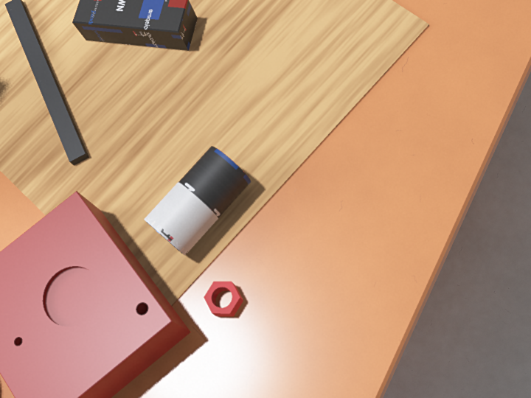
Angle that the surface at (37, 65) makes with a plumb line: 90°
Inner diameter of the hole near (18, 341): 0.5 centimeters
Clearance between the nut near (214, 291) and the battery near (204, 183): 2.4 centimeters
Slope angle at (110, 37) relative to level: 90°
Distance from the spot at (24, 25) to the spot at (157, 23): 11.0 centimeters
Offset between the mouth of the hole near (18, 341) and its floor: 0.7 centimeters
